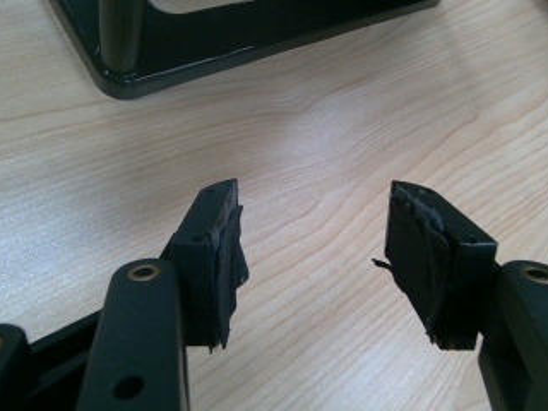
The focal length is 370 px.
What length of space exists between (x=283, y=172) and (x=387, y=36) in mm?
138

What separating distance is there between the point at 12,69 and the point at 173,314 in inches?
6.04

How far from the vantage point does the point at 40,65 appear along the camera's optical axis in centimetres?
16.1

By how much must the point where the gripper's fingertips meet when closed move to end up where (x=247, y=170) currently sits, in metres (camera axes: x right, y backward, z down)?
(-0.024, -0.073, -0.019)

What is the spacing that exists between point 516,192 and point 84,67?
28.0 cm

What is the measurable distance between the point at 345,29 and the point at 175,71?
120 mm

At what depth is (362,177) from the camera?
0.692ft

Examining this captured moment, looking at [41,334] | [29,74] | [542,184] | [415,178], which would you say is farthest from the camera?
[542,184]

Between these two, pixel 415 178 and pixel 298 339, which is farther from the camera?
pixel 415 178

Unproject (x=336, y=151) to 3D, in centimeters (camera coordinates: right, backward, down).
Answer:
(3.5, -20.9, -3.0)

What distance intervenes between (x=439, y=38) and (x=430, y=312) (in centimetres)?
26.2

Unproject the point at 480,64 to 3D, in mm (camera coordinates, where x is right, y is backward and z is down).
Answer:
(162, -288, -111)

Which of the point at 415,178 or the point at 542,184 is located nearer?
the point at 415,178

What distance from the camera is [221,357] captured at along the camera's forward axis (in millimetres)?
156

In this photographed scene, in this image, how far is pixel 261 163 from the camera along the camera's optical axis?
18.9 cm

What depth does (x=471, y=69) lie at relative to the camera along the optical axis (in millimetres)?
282

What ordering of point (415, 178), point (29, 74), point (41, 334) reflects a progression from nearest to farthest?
1. point (41, 334)
2. point (29, 74)
3. point (415, 178)

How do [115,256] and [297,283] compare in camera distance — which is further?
[297,283]

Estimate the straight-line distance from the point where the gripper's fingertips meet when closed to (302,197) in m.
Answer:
0.081

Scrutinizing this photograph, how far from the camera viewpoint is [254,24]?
0.654 ft

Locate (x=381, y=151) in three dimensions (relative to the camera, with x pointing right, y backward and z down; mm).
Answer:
(64, -222, -32)

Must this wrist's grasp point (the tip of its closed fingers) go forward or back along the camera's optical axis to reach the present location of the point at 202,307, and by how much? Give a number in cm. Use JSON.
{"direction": "back", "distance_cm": 3.5}

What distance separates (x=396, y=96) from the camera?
241 millimetres

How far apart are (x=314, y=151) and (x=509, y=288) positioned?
146 mm

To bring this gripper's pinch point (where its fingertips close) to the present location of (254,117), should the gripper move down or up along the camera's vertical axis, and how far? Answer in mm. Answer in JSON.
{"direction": "up", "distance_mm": 48}

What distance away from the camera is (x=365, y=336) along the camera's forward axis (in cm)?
18.4

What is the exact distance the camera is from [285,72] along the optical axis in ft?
0.693
